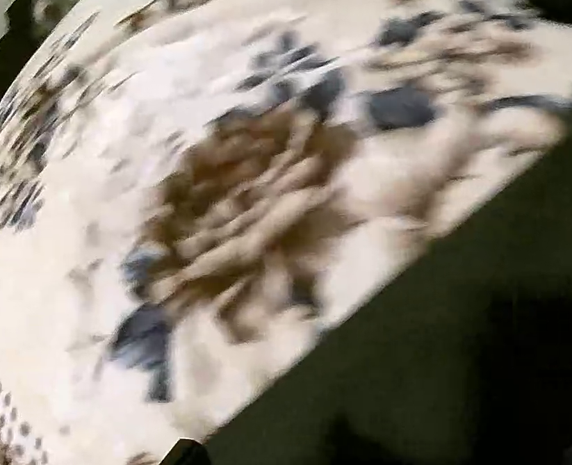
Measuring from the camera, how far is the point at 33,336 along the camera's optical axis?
30.9 cm

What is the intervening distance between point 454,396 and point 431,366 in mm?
16

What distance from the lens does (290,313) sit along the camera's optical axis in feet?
0.703

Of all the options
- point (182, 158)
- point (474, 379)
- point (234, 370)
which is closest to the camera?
point (474, 379)

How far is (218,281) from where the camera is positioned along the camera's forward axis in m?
0.241

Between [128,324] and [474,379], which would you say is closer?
[474,379]

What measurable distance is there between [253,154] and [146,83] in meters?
0.191

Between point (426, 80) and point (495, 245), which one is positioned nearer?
point (495, 245)

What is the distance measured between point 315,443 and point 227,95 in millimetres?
256

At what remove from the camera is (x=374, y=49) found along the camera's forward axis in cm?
28.4

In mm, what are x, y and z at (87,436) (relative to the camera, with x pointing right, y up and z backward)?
(-141, -125, -240)

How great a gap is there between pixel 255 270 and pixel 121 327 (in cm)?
10.3

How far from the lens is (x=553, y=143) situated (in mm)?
198

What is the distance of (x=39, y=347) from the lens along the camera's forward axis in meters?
0.300

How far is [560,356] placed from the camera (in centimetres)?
14.0

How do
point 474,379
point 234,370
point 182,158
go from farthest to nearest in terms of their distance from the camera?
point 182,158, point 234,370, point 474,379

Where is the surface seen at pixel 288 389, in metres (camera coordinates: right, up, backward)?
(-0.001, -0.072, -0.187)

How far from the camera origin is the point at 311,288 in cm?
21.6

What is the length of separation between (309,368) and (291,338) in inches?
0.97

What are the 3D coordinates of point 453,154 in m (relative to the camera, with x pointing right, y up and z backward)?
(0.090, 0.046, -0.221)

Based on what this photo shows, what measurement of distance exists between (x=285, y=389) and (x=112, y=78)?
1.305 ft

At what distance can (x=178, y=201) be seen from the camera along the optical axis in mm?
284
